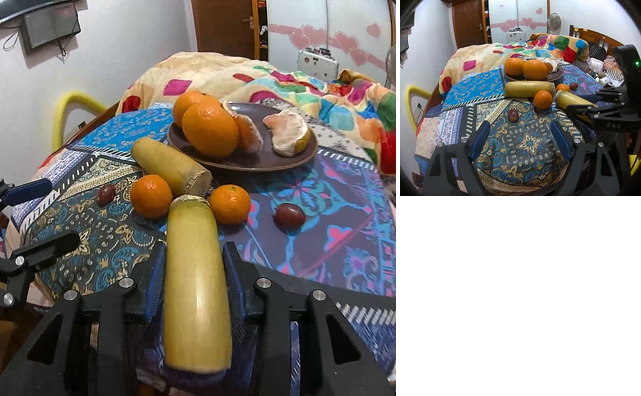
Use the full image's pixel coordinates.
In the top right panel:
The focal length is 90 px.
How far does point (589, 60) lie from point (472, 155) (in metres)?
1.17

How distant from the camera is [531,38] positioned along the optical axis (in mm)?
1054

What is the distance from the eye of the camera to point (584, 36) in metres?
0.99

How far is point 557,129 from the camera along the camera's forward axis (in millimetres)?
92

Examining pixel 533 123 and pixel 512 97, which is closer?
pixel 533 123

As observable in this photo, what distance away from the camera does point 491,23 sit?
4.710ft

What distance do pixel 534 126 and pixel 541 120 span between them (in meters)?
0.02

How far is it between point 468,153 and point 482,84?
0.24 m

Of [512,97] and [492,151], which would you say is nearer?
[492,151]

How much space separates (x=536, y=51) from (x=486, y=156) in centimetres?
68.1

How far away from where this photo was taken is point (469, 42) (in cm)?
193.9

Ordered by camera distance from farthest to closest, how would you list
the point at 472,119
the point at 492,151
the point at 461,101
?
1. the point at 461,101
2. the point at 472,119
3. the point at 492,151

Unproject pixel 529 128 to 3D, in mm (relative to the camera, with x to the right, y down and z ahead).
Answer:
(15, 53, 152)

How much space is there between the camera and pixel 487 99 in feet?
0.72

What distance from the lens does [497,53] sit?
0.58 metres

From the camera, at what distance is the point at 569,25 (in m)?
1.19

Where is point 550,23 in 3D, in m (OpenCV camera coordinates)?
(0.563, -1.409, 1.294)

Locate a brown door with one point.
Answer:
[468, 22]
